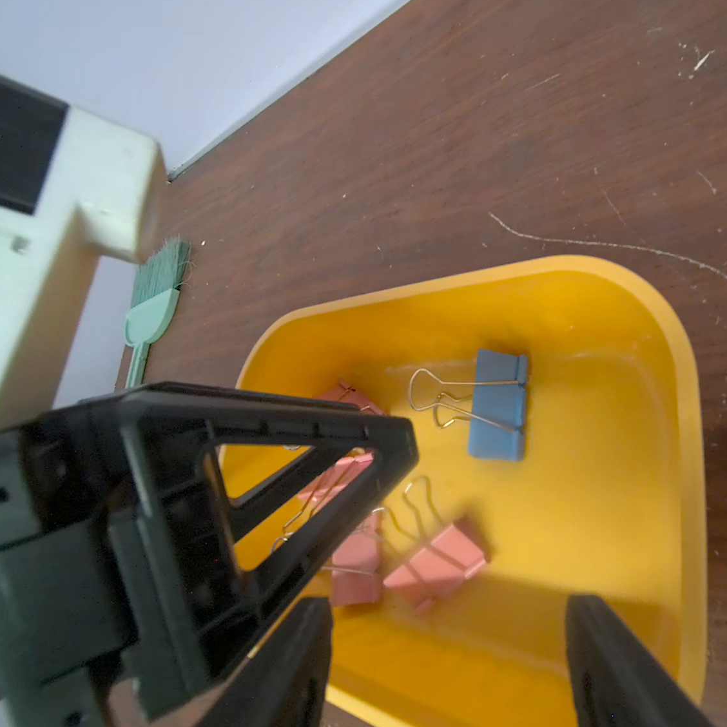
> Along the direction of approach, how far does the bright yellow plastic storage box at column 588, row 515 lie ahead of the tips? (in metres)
It's 0.087 m.
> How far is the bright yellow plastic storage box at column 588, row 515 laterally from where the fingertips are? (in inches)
From here, 2.8 in right.
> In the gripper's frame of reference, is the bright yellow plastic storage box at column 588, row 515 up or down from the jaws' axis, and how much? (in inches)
Shift 2.0 in down.
